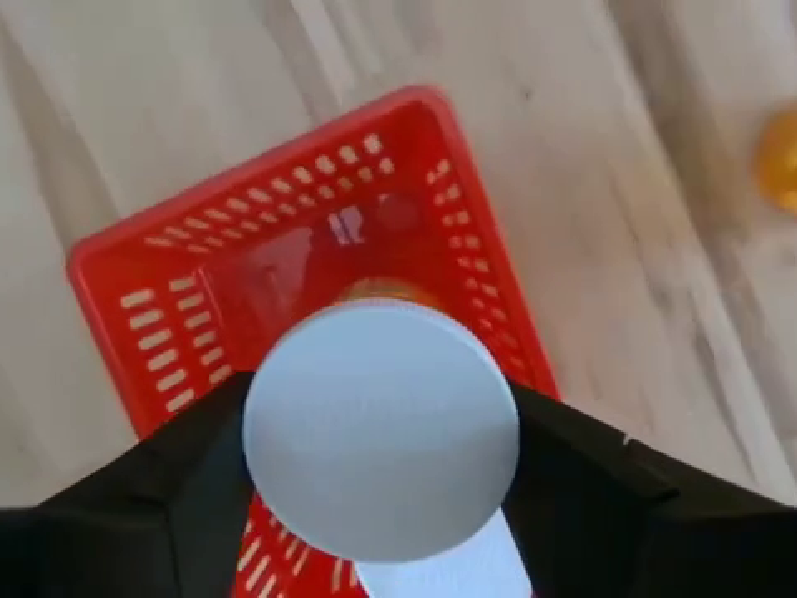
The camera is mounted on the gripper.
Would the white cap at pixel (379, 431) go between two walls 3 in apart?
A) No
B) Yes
B) Yes
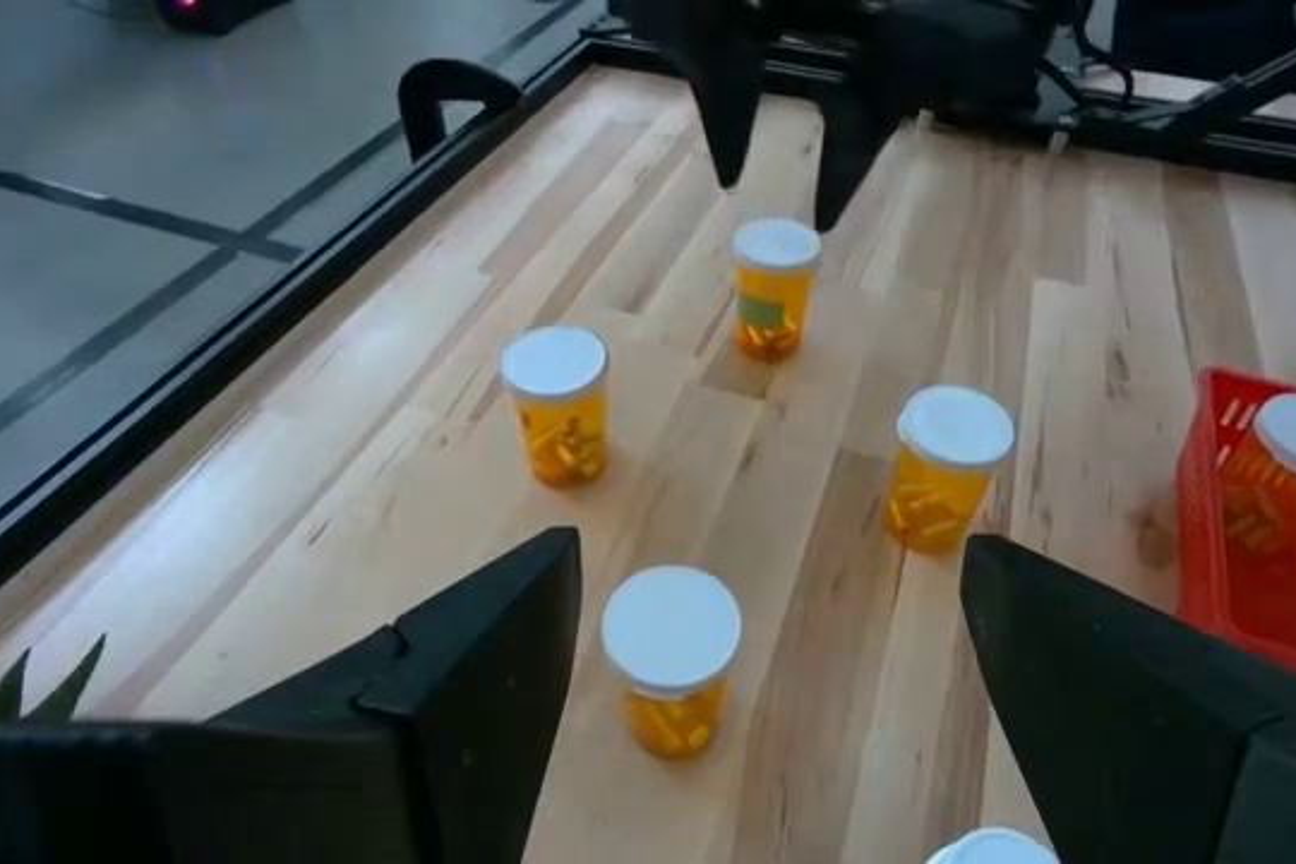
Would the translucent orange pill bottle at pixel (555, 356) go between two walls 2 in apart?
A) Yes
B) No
A) Yes
